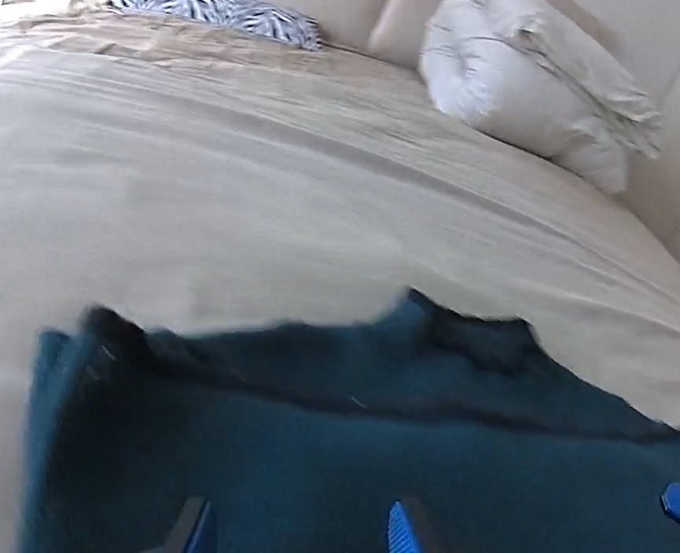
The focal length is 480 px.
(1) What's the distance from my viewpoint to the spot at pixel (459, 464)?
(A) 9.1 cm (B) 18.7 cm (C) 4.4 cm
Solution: (B)
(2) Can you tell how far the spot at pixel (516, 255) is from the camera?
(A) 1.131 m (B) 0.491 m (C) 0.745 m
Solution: (B)
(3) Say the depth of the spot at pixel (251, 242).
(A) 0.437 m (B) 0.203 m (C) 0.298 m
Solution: (C)
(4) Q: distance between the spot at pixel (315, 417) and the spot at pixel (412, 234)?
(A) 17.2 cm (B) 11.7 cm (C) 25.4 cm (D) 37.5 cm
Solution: (C)
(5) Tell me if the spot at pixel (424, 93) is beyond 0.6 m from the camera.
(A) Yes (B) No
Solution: (A)
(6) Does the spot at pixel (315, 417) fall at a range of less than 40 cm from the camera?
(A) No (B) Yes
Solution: (B)
